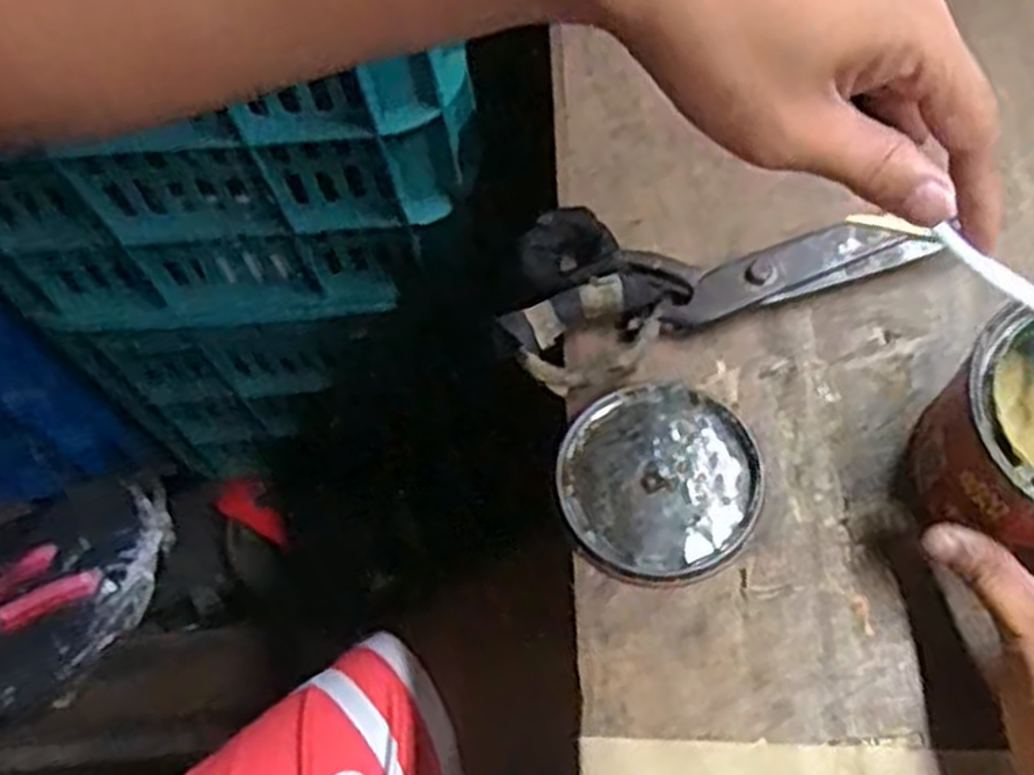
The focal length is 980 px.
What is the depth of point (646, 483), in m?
0.449
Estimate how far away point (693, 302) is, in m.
0.473
